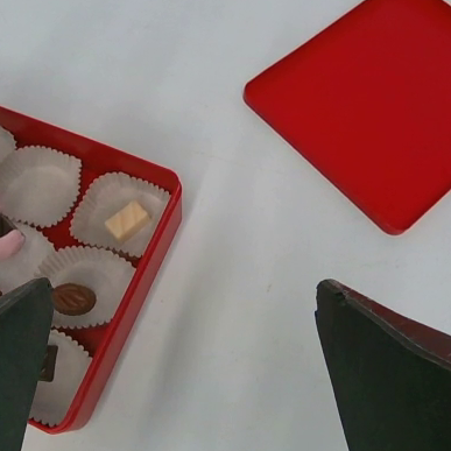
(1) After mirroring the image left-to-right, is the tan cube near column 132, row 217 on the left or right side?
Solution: right
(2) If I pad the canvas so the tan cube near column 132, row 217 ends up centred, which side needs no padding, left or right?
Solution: right
